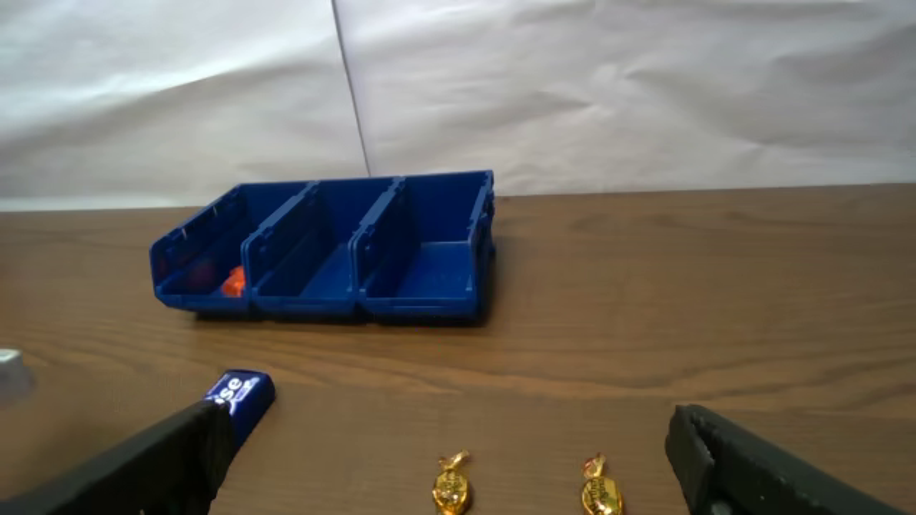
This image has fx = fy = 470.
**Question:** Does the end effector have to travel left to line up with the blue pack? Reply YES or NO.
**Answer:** YES.

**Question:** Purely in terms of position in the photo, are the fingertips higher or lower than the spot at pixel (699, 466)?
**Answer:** Higher.

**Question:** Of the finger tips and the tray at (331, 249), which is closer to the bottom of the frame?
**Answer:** The finger tips.

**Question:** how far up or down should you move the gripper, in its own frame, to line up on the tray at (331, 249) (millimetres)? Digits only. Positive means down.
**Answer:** 162

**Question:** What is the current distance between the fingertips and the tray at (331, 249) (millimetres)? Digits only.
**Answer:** 448

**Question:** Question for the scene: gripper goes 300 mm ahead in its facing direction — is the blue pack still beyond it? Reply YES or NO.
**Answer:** NO.

